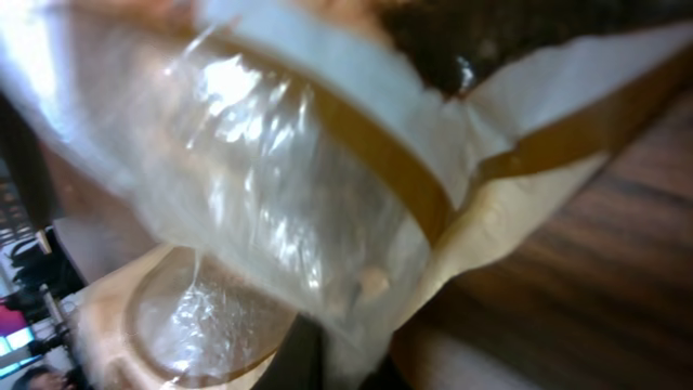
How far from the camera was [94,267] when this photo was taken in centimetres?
50.0

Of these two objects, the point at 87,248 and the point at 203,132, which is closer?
the point at 203,132

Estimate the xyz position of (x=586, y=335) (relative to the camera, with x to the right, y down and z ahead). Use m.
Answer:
(0.047, 0.027, 0.068)

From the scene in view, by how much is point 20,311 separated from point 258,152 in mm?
3120

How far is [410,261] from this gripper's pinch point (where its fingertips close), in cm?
2.6

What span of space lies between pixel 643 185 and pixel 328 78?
79 millimetres

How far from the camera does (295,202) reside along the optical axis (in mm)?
113

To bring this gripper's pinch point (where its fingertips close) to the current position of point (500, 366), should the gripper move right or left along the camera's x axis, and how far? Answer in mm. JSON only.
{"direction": "right", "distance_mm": 37}

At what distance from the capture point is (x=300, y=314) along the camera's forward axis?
8.5 cm

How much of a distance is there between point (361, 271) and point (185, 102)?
10.0 cm

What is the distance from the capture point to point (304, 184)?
0.365 ft

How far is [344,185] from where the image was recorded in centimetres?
10.6

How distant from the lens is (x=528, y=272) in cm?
7.2

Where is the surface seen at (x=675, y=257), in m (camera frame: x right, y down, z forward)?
(0.052, 0.010, 0.055)

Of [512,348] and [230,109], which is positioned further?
[230,109]

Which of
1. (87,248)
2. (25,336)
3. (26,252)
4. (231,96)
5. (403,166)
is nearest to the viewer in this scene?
(403,166)

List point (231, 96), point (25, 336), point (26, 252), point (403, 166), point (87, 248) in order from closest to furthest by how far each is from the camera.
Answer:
point (403, 166) < point (231, 96) < point (87, 248) < point (25, 336) < point (26, 252)

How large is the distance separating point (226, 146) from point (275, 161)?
2.5cm

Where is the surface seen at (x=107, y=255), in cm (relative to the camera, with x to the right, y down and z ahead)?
(-27.4, 7.1, 40.4)

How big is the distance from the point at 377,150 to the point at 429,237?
29 millimetres

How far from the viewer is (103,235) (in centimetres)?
38.4

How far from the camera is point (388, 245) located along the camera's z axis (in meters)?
0.102

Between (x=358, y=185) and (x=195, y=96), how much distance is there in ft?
0.259

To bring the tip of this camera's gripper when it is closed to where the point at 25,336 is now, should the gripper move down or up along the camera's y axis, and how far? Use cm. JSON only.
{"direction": "down", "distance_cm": 85.4}

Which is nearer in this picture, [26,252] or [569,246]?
[569,246]

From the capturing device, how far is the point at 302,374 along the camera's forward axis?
0.202 ft

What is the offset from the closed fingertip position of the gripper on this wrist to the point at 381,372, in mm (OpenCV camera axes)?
(7, -4, -35)
